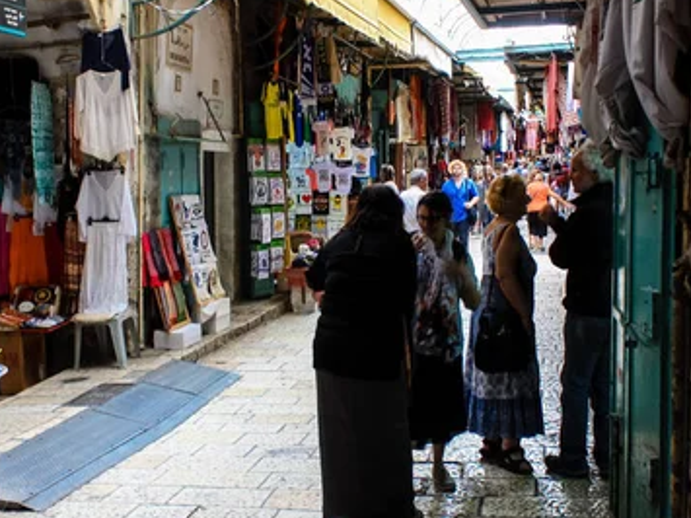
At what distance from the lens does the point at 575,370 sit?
17.5 ft

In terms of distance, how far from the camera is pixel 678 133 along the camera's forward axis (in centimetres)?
295

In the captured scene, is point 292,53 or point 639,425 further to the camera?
point 292,53

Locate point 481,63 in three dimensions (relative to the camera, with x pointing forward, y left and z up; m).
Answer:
(25.15, -3.68, 5.28)

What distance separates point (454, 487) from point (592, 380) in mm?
1051

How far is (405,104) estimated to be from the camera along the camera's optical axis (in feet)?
63.3

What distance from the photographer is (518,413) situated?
5592 millimetres

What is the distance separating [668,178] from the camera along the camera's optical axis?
10.7 ft

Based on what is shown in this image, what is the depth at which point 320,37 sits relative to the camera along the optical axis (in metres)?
14.1

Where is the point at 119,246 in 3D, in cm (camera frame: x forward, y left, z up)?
(868, 211, 12)

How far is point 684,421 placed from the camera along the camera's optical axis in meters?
3.13

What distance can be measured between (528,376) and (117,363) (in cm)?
455

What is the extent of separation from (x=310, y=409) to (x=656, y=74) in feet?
17.0

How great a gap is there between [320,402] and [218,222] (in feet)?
25.5

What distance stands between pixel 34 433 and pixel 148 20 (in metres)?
4.51

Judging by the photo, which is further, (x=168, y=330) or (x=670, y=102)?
(x=168, y=330)

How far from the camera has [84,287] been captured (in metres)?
8.72

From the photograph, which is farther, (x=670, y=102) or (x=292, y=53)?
(x=292, y=53)

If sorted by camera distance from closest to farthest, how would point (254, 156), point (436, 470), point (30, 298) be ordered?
point (436, 470), point (30, 298), point (254, 156)

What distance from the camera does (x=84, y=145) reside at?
26.9 ft

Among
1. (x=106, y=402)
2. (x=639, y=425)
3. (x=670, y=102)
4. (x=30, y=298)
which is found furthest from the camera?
(x=30, y=298)

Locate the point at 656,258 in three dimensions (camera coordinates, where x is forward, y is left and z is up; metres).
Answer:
(3.48, -1.16, 0.00)

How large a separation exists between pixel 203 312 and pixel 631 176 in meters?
6.83
